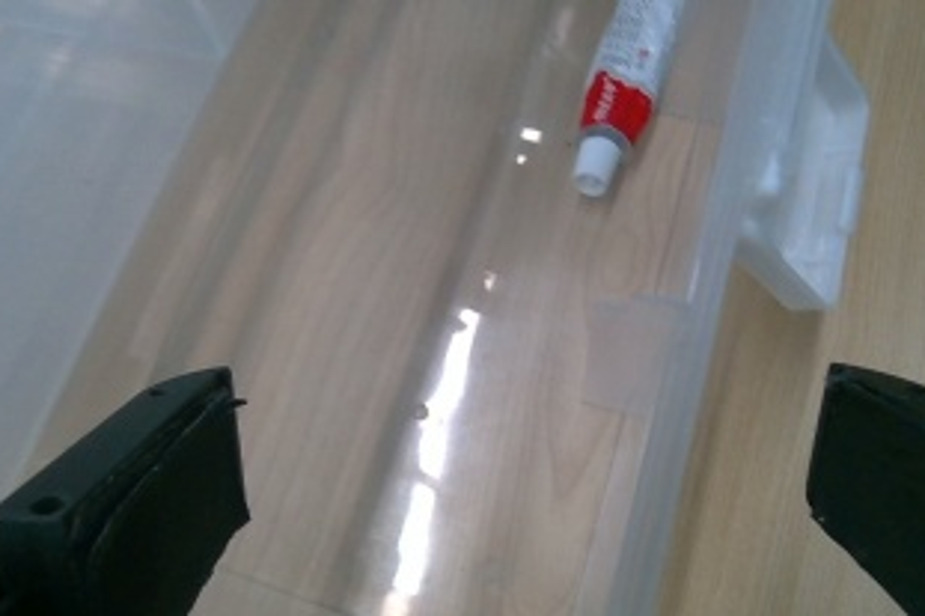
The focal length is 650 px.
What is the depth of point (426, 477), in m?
0.22
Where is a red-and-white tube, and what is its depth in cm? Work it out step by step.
Pixel: (637, 46)
Endpoints: (589, 86), (653, 103)
Size in the image = sqrt((653 - 589)**2 + (103 - 86)**2) = 66 px
True size ~ 2.5 cm
Depth = focal length * true size / size in the image = 650 * 2.5 / 66 = 24.6 cm
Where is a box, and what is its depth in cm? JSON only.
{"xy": [456, 316], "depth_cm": 23.9}
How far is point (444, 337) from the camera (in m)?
0.24
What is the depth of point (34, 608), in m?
0.06
